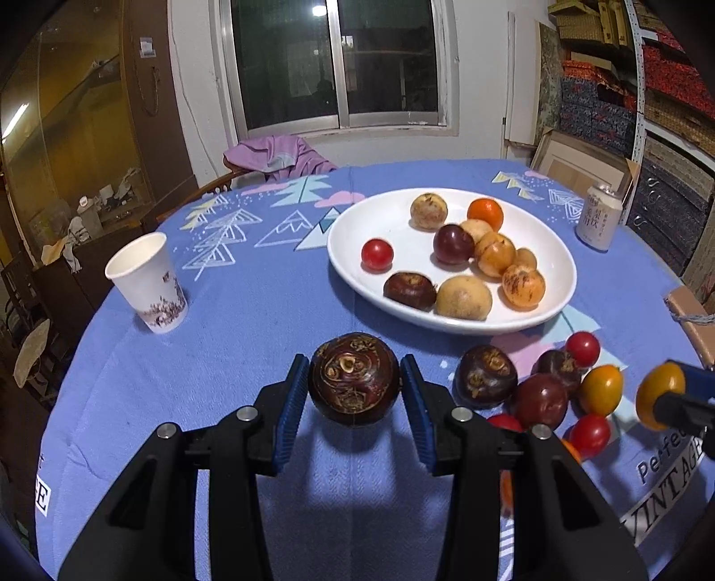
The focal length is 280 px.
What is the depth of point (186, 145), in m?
1.043
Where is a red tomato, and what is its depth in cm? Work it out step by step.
Position in the image: (376, 255)
Opposite edges: (377, 238), (377, 271)
Apparent span = 271 - 238 = 33 px
True span ≈ 3.0 cm
Distance from the camera = focal length · true span / apparent span = 280 · 3.0 / 33 = 25.5 cm
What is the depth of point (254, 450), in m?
0.065
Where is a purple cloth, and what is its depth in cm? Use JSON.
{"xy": [279, 156], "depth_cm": 93.3}
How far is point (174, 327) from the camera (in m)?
0.235
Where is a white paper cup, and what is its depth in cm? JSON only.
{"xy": [142, 273], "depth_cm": 18.5}
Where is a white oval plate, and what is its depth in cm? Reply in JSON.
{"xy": [378, 216], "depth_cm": 32.6}
